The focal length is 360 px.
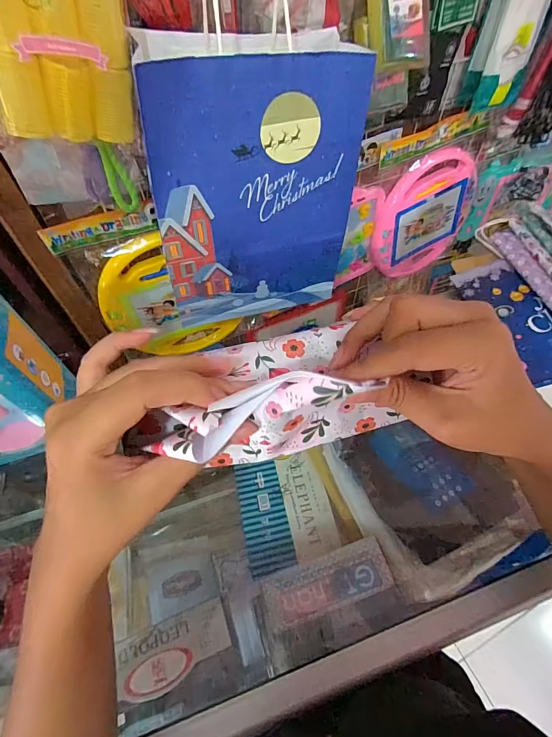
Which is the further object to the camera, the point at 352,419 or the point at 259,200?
the point at 259,200

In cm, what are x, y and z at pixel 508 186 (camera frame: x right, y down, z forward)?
(55.1, -43.0, 85.1)

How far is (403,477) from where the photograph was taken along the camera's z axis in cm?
53.6

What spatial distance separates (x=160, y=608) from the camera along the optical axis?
25.22 inches

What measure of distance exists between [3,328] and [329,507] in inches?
19.75

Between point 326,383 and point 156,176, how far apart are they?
33.8cm

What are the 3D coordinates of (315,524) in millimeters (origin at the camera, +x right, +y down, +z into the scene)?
(63, 252, 577)

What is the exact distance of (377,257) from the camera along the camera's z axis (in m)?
0.812

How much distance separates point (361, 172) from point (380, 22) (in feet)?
0.816

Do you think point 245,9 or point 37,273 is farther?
point 37,273

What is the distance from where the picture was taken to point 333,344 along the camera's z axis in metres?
0.216

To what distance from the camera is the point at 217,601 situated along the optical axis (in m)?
0.448

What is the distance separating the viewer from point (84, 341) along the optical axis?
2.243 feet

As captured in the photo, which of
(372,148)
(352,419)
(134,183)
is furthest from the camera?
(372,148)

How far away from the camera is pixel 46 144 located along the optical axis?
1.458ft

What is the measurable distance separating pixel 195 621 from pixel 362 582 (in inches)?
8.32

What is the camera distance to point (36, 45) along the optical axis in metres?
0.309

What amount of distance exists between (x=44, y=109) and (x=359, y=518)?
0.622 metres

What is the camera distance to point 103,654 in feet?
0.769

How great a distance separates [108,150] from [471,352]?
0.463 metres

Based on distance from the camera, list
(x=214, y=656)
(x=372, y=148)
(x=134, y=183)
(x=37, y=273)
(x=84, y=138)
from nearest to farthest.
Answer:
(x=84, y=138)
(x=214, y=656)
(x=134, y=183)
(x=37, y=273)
(x=372, y=148)

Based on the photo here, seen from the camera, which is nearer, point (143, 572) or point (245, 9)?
point (245, 9)

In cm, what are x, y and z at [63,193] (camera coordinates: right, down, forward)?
(-28.8, -23.8, 48.7)
